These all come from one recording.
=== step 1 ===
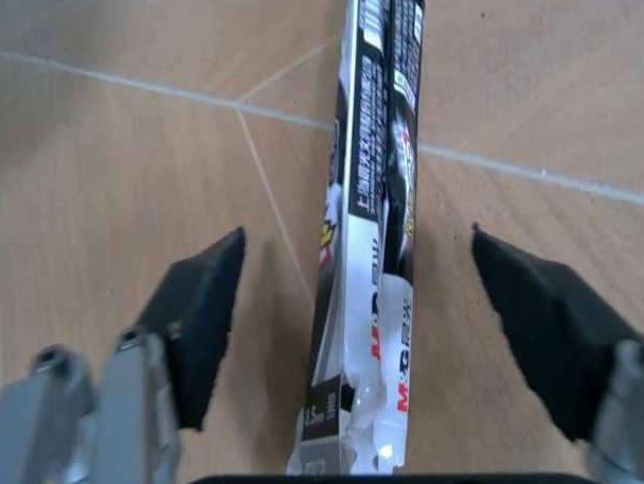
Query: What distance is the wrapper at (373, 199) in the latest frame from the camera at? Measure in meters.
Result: Estimated at 0.123 m.
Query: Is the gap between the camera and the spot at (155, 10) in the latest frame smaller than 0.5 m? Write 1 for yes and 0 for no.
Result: 1
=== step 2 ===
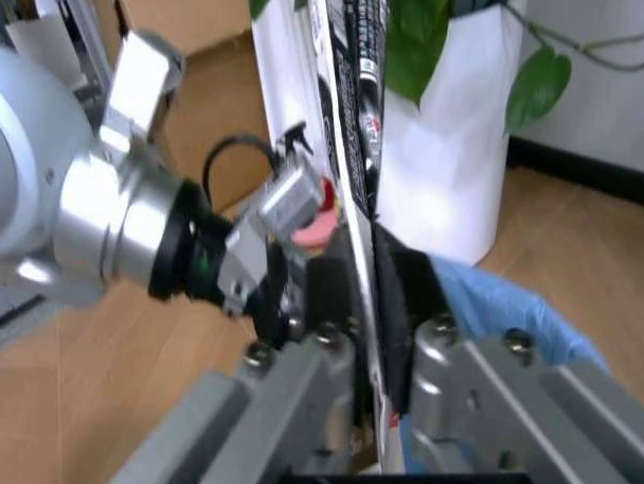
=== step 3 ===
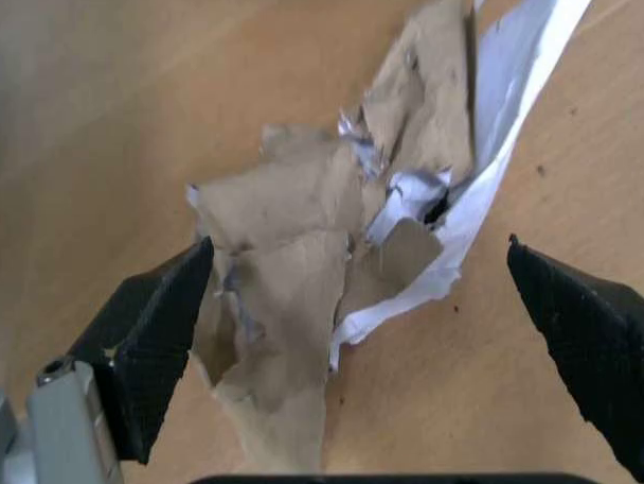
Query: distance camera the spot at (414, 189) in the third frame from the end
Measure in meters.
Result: I'd say 0.134 m.
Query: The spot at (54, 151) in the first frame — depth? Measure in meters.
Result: Approximately 0.198 m.
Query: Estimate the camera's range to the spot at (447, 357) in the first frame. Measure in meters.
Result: 0.131 m, roughly.
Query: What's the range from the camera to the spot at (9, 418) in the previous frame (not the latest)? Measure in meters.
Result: I'd estimate 0.735 m.
